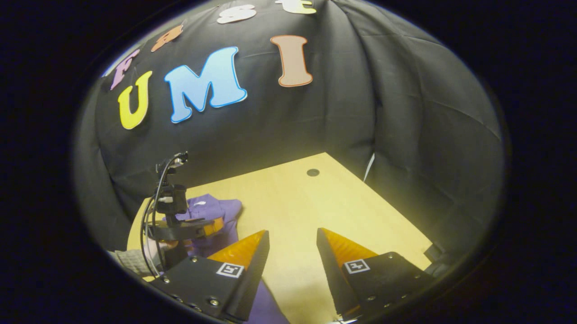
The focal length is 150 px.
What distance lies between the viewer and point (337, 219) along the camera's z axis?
1.212ft

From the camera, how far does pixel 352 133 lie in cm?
62.8

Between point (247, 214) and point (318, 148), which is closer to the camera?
point (247, 214)

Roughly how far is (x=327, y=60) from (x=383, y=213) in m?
0.706

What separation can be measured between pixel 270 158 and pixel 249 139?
145 millimetres

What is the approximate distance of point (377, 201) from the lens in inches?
15.28

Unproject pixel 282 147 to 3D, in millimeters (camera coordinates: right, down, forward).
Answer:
(-34, -94, 668)

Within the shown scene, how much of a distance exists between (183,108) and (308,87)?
552 millimetres

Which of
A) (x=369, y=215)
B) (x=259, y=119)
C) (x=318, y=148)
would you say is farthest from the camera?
(x=318, y=148)

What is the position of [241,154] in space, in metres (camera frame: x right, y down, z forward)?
(-0.218, -0.059, 0.628)

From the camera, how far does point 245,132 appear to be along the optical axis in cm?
57.8

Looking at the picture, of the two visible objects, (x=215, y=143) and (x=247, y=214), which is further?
(x=215, y=143)

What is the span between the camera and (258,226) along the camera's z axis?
0.388 m

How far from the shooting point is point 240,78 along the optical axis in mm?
443

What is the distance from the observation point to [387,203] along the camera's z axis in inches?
14.55

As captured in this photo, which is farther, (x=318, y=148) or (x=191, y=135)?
(x=318, y=148)

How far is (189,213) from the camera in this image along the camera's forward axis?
43.7 centimetres

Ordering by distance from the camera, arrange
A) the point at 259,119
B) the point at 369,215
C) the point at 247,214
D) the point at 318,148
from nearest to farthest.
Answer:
1. the point at 369,215
2. the point at 247,214
3. the point at 259,119
4. the point at 318,148

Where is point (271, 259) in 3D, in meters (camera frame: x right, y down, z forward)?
(-0.044, 0.261, 0.281)

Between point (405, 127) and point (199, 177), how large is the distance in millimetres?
961

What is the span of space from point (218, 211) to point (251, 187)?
0.180 metres

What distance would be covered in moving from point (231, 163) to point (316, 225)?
48.7 centimetres

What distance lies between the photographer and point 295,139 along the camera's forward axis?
2.173ft
